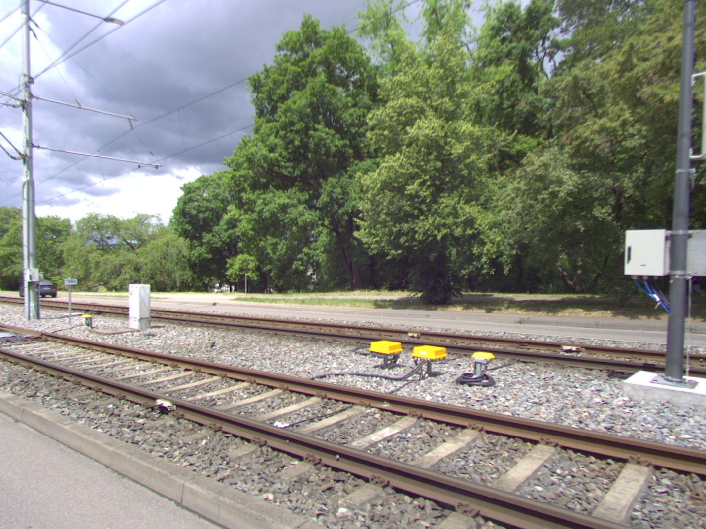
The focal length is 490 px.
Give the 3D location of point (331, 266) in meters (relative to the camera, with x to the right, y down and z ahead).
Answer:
(-2.11, 0.24, 46.44)

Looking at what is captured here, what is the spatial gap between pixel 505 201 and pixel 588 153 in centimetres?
262

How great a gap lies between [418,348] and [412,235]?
406 inches

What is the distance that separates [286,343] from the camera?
10059 millimetres

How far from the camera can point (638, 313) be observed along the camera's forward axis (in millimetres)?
14558

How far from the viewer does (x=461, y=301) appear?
68.2 feet

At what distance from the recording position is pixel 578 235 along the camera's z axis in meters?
15.6

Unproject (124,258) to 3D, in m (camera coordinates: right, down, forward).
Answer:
(-26.16, -0.70, 54.85)

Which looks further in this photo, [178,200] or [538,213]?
[178,200]

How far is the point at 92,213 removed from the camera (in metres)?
56.5

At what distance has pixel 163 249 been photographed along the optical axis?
56516 mm

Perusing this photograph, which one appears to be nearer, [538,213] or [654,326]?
[654,326]

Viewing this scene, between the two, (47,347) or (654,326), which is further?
(654,326)

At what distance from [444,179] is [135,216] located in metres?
55.5

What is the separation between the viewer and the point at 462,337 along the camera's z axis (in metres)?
10.1

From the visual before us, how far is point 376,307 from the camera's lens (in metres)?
19.8

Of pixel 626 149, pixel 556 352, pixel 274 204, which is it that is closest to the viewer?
pixel 556 352

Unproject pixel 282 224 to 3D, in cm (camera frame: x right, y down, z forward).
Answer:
(-466, -256, 3211)

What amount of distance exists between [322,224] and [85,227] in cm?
4006

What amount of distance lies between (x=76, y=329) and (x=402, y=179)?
35.9 feet

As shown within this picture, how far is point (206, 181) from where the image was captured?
6576cm

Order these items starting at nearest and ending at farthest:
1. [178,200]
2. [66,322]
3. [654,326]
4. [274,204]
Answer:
[654,326] → [66,322] → [274,204] → [178,200]

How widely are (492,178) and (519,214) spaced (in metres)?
2.58
